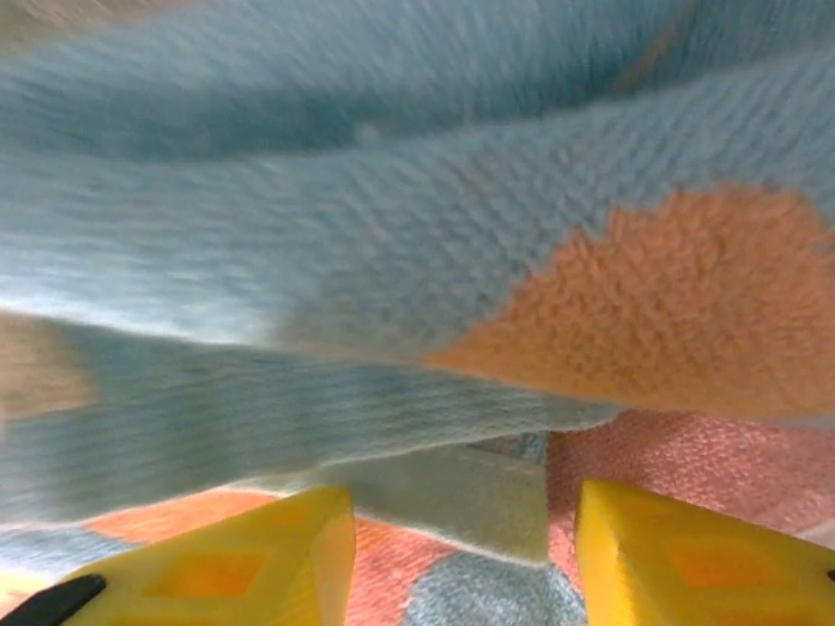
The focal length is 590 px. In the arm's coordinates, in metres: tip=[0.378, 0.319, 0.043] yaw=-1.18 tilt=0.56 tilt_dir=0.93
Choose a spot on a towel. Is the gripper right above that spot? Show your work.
Towel: pixel (502, 491)
Spot straight below the gripper: (477, 497)
Gap right in the image ≈ 0.004 m
Gap up in the image ≈ 0.001 m
Image right, in the arm's axes = (cos(yaw), sin(yaw)) = (cos(-1.18), sin(-1.18)) = (0.381, -0.925)
Image up, in the arm's axes = (-sin(yaw), cos(yaw)) = (0.925, 0.381)
Move = gap right × image right + gap up × image up = 0.004 × (0.381, -0.925) + 0.001 × (0.925, 0.381) = (0.002, -0.003) m
New position = tip + move = (0.378, 0.319) + (0.002, -0.003) = (0.380, 0.316) m
Distance to move = √(0.002² + (-0.003)²) = 0.004 m
Lined up (within 0.02 m)? 0.004 < 0.02, so yes
